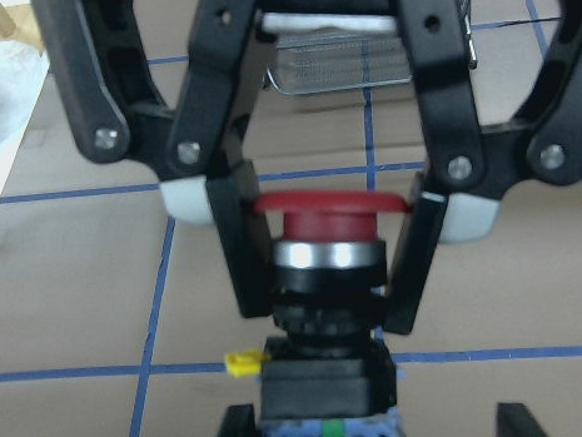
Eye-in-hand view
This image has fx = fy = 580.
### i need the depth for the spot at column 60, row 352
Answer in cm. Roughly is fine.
63 cm

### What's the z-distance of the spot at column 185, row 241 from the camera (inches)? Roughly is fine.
27 in

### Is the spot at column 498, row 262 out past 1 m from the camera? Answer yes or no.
No

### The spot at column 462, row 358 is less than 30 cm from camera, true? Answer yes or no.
No

